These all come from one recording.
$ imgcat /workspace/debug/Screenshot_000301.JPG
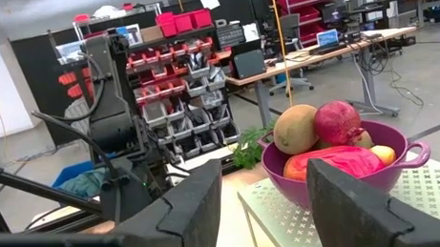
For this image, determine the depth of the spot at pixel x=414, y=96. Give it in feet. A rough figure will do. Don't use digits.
Ten feet
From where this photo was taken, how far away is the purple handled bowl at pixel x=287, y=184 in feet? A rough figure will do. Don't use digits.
One foot
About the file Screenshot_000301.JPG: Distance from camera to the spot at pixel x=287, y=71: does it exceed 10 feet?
No
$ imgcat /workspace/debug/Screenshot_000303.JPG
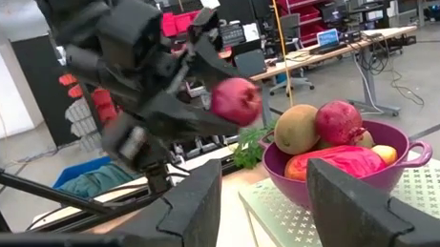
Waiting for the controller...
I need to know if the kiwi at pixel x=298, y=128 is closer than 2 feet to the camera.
Yes
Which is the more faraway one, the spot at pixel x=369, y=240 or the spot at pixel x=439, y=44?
The spot at pixel x=439, y=44
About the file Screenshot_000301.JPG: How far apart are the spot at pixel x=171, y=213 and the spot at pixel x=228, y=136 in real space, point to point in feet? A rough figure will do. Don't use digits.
Eight feet
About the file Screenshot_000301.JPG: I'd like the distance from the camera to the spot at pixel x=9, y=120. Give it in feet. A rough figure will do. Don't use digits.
Sixteen feet
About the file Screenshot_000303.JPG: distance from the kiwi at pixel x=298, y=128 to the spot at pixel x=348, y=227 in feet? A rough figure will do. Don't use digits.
One foot
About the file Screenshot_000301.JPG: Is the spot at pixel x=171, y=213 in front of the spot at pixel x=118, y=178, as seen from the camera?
Yes
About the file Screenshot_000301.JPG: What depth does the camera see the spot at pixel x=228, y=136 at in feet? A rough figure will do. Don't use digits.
Nine feet
